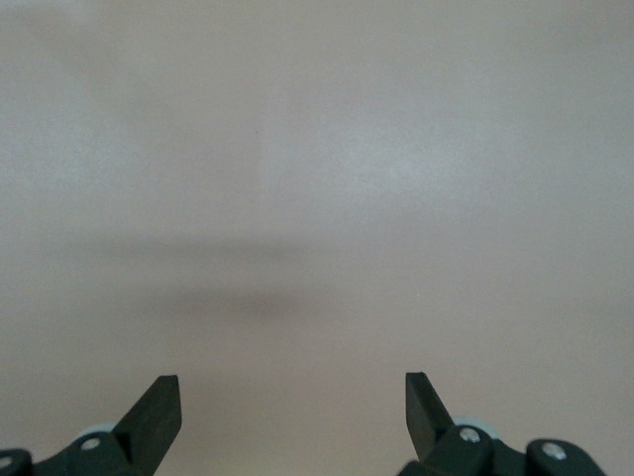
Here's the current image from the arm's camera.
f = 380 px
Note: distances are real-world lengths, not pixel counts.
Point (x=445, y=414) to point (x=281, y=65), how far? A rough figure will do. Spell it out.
Five hundred fifty-five millimetres.
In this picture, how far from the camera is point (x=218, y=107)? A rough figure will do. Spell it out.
Five hundred seventy-five millimetres.
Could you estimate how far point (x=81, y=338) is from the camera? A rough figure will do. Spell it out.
Six hundred twenty millimetres.
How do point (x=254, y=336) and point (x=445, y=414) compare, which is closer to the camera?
Point (x=445, y=414).
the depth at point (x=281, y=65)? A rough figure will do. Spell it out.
Five hundred sixty-seven millimetres.
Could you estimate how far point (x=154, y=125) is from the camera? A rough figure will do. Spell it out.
Five hundred eighty-one millimetres.
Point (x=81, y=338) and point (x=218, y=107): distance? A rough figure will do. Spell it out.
Four hundred thirty-three millimetres.
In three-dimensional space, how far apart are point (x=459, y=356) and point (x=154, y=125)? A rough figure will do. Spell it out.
Five hundred ninety-six millimetres.
